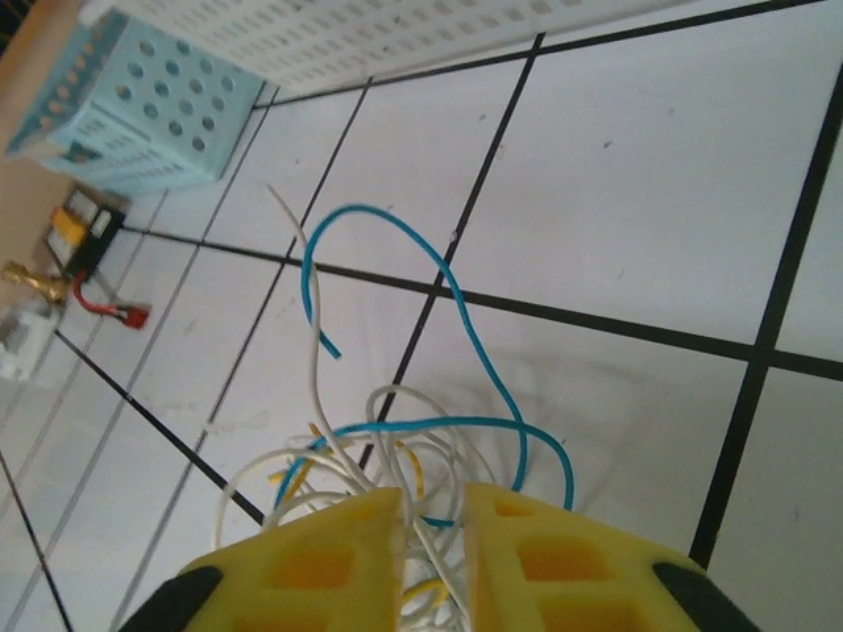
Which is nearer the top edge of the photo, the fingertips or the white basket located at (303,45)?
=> the white basket located at (303,45)
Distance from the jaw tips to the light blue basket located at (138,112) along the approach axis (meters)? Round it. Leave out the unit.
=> 0.24
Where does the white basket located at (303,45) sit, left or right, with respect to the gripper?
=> left
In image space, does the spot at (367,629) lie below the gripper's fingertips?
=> yes
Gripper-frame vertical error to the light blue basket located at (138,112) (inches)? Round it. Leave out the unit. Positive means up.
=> 2
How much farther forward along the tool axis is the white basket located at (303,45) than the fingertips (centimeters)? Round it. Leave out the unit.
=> 19
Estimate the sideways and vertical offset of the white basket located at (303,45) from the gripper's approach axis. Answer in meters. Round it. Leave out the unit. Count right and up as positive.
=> -0.06, 0.08
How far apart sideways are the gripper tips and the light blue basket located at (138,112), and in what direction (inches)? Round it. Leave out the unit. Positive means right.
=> -6
